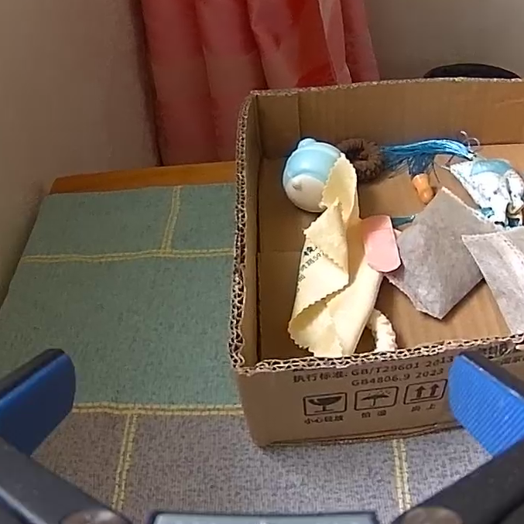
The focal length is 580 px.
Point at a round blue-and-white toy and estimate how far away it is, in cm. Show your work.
Pixel: (305, 176)
Endpoints: (296, 205), (320, 140)
Apparent size = √((320 - 296)² + (205 - 140)²) = 69 px
True size ≈ 4.6 cm
Distance from the camera = focal length · true size / apparent size = 580 · 4.6 / 69 = 38.7 cm
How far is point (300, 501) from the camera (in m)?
0.27
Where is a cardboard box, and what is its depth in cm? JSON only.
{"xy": [296, 395], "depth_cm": 25.1}
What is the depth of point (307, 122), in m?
0.44
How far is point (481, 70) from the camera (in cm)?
118.7
